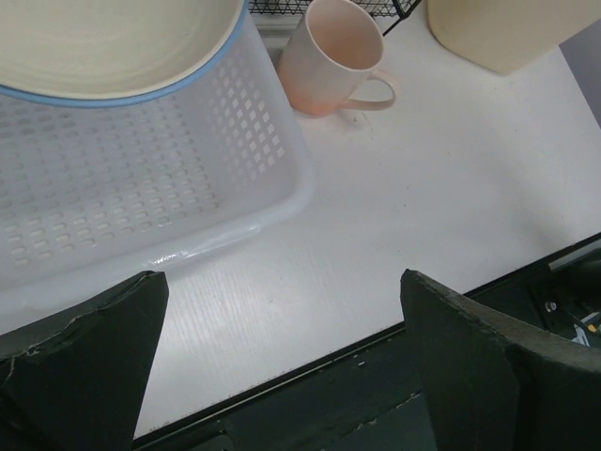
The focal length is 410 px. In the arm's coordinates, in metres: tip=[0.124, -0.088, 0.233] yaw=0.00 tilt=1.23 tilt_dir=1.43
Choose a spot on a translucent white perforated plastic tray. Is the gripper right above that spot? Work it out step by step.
Translucent white perforated plastic tray: at (47, 199)
Where the gripper would land: (173, 330)
Offset right in the image ~ -0.112 m
Offset up in the image ~ 0.102 m
Image right, in the arm's axes = (cos(yaw), sin(yaw)) = (cos(0.00), sin(0.00)) = (1.000, 0.000)
Image up, in the arm's axes = (-sin(yaw), cos(yaw)) = (0.000, 1.000)
Move = offset right * image right + offset up * image up = -0.112 * (1.000, 0.000) + 0.102 * (0.000, 1.000) = (-0.112, 0.102) m
New position = tip + move = (0.124, -0.088) + (-0.112, 0.102) = (0.012, 0.014) m
Distance to move = sqrt((-0.112)**2 + 0.102**2) = 0.151 m
Lined up (within 0.02 m)? 0.151 >= 0.02, so no
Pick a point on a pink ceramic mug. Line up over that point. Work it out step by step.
Pink ceramic mug: at (343, 30)
Where the gripper would land: (173, 330)
Offset right in the image ~ 0.138 m
Offset up in the image ~ 0.312 m
Image right, in the arm's axes = (cos(yaw), sin(yaw)) = (cos(0.00), sin(0.00)) = (1.000, 0.000)
Image up, in the arm's axes = (-sin(yaw), cos(yaw)) = (0.000, 1.000)
Move = offset right * image right + offset up * image up = 0.138 * (1.000, 0.000) + 0.312 * (0.000, 1.000) = (0.138, 0.312) m
New position = tip + move = (0.124, -0.088) + (0.138, 0.312) = (0.262, 0.224) m
Distance to move = sqrt(0.138**2 + 0.312**2) = 0.341 m
Already lined up (within 0.02 m)? 0.341 >= 0.02, so no
